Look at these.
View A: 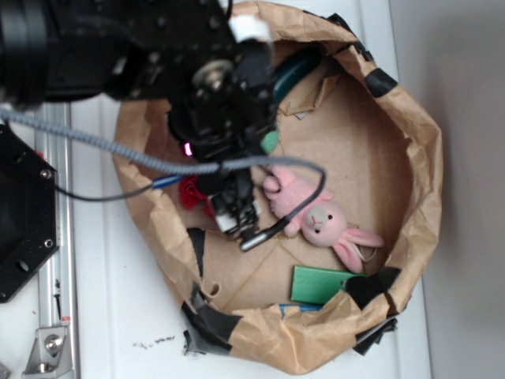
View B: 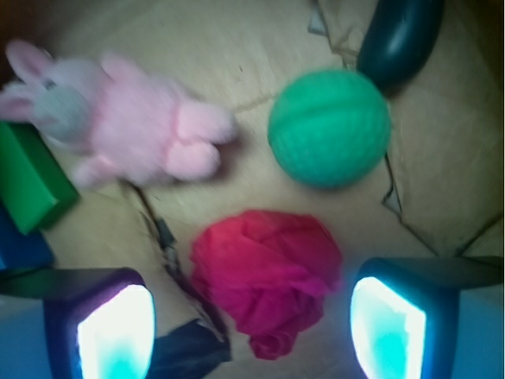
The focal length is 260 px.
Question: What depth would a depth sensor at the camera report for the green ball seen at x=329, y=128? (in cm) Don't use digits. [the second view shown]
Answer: Seven centimetres

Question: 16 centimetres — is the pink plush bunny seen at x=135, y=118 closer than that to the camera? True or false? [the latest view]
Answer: True

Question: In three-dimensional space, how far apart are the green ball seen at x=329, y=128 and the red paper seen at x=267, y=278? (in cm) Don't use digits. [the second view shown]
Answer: Four centimetres

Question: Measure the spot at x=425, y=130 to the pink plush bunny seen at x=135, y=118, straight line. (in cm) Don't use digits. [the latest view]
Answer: Eleven centimetres

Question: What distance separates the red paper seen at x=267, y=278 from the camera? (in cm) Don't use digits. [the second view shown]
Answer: Seven centimetres

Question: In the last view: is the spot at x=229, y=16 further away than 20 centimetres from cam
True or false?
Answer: False

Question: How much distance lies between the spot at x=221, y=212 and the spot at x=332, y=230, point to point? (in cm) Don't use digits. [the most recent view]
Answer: Five centimetres

